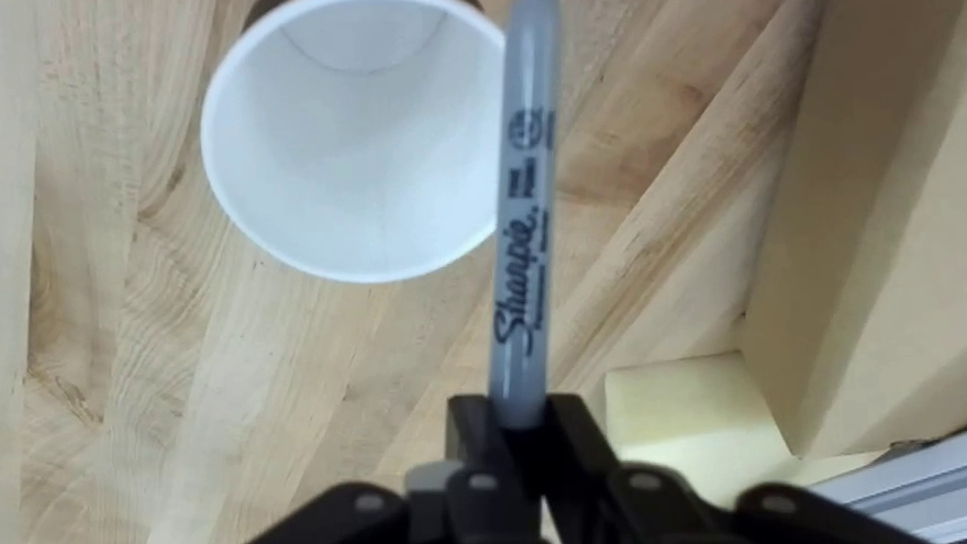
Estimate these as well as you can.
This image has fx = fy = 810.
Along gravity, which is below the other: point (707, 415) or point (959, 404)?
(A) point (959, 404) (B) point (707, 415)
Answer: (B) point (707, 415)
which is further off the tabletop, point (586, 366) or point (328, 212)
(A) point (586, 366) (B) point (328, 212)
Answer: (B) point (328, 212)
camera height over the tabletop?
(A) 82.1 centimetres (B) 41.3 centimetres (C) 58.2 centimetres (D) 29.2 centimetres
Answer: (D) 29.2 centimetres
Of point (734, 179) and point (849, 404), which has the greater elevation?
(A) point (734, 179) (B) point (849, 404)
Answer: (B) point (849, 404)
